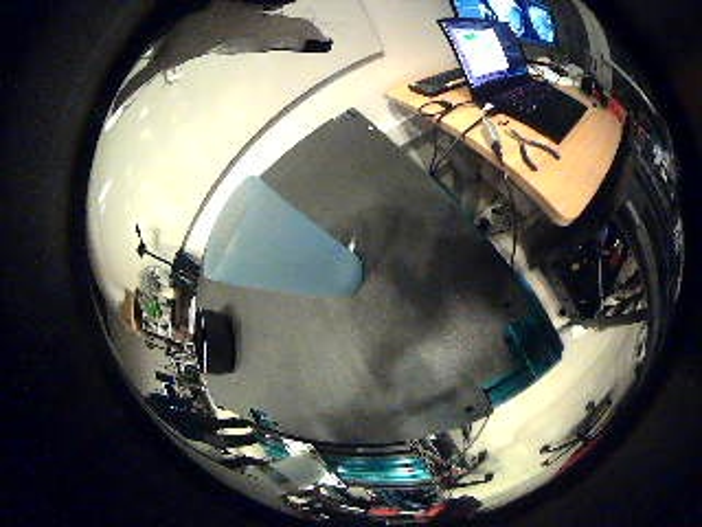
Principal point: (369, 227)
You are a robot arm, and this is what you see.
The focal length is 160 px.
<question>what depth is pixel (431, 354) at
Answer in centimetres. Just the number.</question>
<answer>14.8</answer>
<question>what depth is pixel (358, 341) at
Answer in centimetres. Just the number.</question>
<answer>18.5</answer>
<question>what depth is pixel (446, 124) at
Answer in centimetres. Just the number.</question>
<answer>33.3</answer>
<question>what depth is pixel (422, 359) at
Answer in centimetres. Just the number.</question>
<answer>14.9</answer>
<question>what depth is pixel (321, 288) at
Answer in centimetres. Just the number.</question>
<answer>15.5</answer>
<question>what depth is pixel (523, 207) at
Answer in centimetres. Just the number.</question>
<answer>76.3</answer>
